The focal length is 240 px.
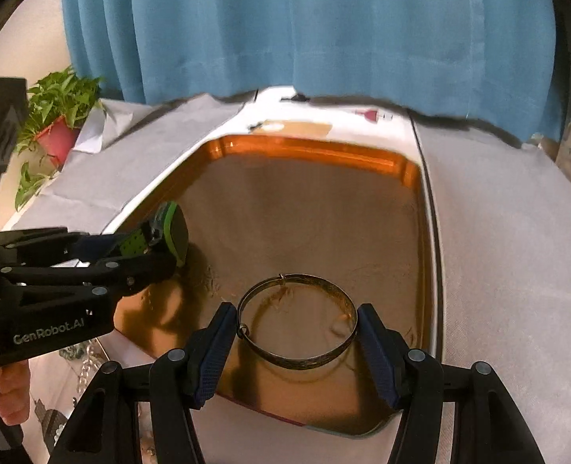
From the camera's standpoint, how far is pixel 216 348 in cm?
7.9

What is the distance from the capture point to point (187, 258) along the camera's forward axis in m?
0.18

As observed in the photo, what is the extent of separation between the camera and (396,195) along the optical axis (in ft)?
0.68

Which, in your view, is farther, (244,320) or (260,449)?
(244,320)

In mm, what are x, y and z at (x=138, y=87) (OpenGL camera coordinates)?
(-400, 392, -481)

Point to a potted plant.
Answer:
(58, 122)

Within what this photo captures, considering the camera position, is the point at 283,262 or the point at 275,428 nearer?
the point at 275,428

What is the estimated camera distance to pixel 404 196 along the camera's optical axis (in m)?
0.20

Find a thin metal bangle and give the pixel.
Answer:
(295, 320)

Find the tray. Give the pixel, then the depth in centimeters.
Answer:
(314,150), 26.3 centimeters

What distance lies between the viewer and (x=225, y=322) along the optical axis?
93mm

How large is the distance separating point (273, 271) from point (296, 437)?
0.10 meters

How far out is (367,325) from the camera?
3.49 inches

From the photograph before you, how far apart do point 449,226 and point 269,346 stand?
0.551 feet

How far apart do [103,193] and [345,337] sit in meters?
0.36

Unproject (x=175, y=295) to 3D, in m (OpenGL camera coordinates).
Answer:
(-0.078, -0.043, -0.154)

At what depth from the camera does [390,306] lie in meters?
0.13

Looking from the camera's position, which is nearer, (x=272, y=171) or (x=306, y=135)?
(x=272, y=171)

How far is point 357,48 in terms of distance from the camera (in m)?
0.30

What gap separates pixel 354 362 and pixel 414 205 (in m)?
0.15
